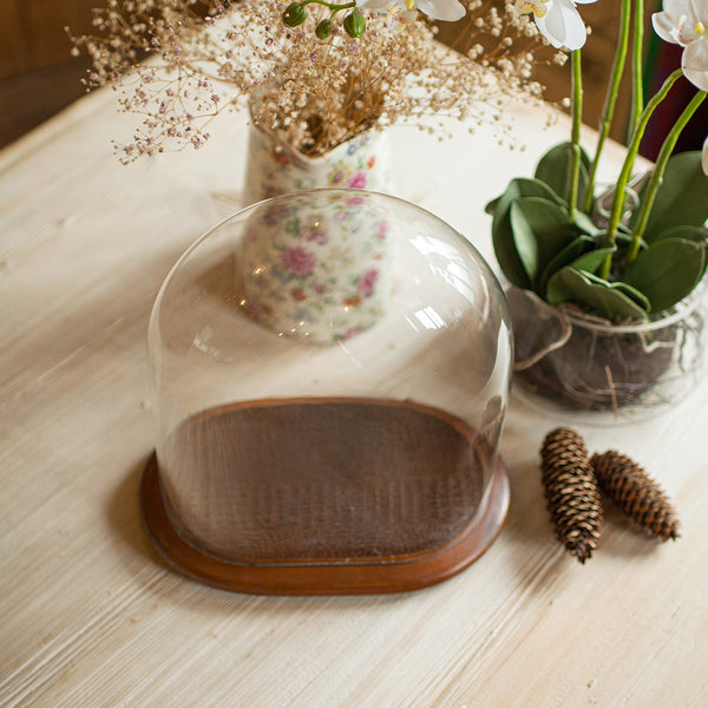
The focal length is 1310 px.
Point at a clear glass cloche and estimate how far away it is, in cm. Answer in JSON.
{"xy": [329, 398], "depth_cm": 92.4}
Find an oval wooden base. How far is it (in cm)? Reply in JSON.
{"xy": [325, 571], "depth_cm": 93.7}
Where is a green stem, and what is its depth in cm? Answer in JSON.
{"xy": [629, 165], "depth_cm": 93.3}
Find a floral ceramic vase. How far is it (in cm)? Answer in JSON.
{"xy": [318, 264], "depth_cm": 96.7}
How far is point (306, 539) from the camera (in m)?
0.940
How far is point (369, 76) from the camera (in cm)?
92.1
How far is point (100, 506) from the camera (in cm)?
98.3
